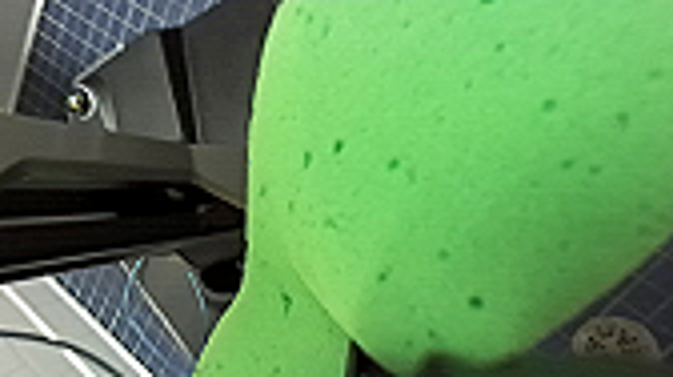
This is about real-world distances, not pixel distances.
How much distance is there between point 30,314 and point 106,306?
0.195 metres

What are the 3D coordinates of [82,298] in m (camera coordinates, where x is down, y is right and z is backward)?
(0.317, -0.725, -1.030)

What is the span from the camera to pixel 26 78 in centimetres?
103.3

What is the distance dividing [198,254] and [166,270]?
0.142 metres

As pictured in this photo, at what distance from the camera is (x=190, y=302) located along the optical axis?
49.4 cm

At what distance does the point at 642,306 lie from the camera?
552 millimetres

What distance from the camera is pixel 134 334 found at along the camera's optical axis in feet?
3.208

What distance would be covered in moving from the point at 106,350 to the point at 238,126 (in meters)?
0.875

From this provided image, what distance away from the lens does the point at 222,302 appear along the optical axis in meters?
0.464

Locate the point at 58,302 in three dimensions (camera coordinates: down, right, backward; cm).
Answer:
(32.7, -79.2, -102.3)

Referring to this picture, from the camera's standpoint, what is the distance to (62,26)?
959 millimetres

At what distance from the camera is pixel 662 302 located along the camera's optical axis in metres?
0.542

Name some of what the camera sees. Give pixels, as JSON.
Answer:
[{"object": "bright green sponge", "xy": [450, 170]}]

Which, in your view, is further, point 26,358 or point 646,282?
point 26,358

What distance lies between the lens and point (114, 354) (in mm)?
980

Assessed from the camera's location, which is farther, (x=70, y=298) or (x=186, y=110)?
(x=70, y=298)

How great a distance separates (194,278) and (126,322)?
67.1 centimetres
